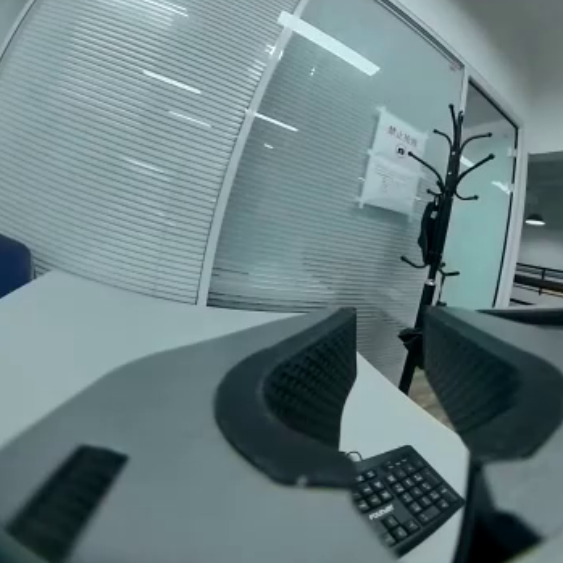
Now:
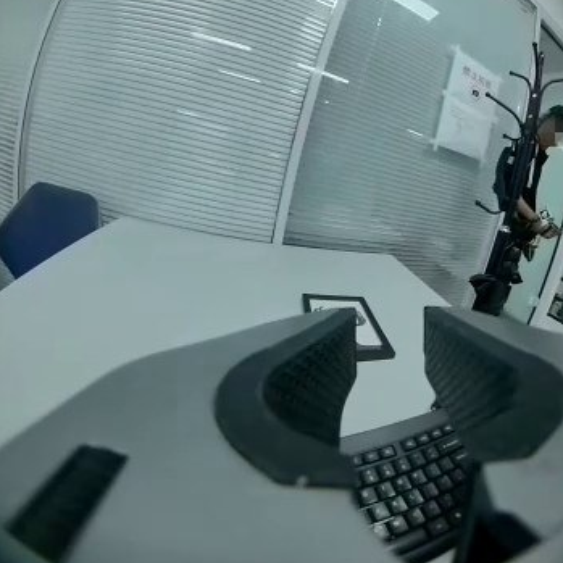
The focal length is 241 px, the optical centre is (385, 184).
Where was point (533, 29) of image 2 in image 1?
[460, 86]
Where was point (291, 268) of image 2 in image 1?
[211, 328]
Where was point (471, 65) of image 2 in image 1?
[397, 124]
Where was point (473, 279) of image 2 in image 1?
[402, 334]
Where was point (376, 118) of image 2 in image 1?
[301, 177]
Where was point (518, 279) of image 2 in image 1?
hidden
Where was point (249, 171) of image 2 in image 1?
[174, 229]
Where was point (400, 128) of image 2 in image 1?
[326, 186]
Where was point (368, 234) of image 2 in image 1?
[295, 291]
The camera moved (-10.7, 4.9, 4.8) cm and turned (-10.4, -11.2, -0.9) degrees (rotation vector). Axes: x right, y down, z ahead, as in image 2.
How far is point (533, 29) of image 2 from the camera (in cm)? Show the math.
In image 1: (460, 86)
Lens distortion: too large to triangulate
Estimated depth ≈ 118.7 cm
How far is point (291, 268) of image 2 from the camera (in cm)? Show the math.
In image 1: (211, 328)
Lens distortion: too large to triangulate
Estimated depth ≈ 63.4 cm
